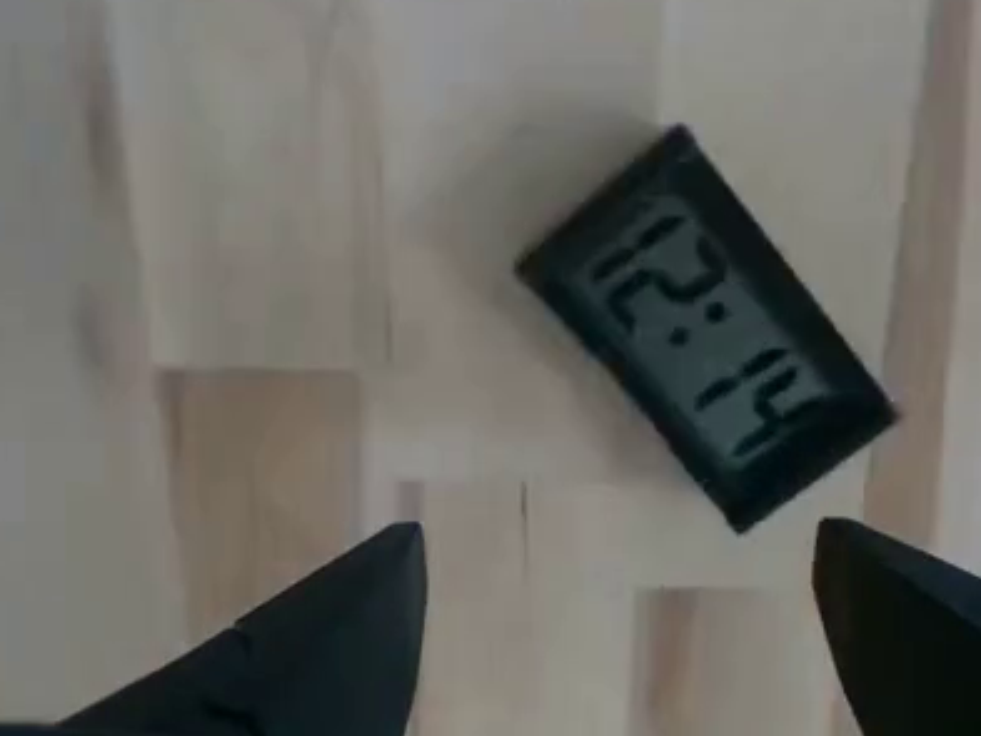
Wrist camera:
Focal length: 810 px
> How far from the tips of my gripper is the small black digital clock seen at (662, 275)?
4.6 centimetres
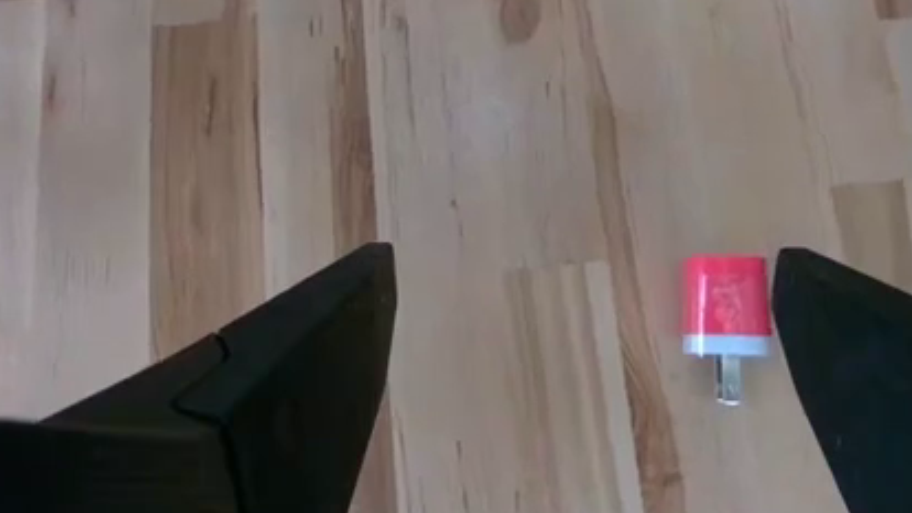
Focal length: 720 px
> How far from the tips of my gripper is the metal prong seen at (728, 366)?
17.2 centimetres
